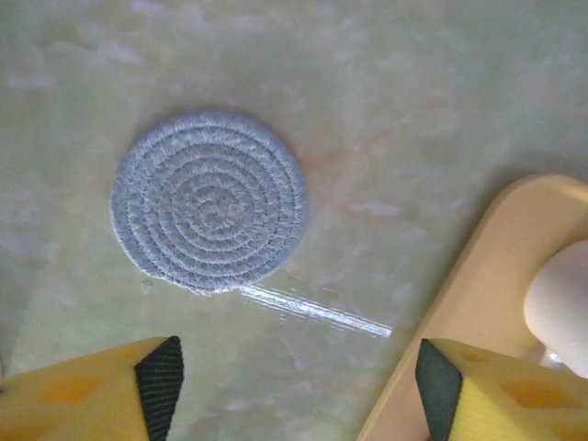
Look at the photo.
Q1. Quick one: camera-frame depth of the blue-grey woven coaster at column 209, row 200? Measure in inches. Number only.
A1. 8.1

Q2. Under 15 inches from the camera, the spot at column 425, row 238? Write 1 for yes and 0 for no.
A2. 1

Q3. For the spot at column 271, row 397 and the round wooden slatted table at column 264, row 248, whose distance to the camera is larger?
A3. no round wooden slatted table in view

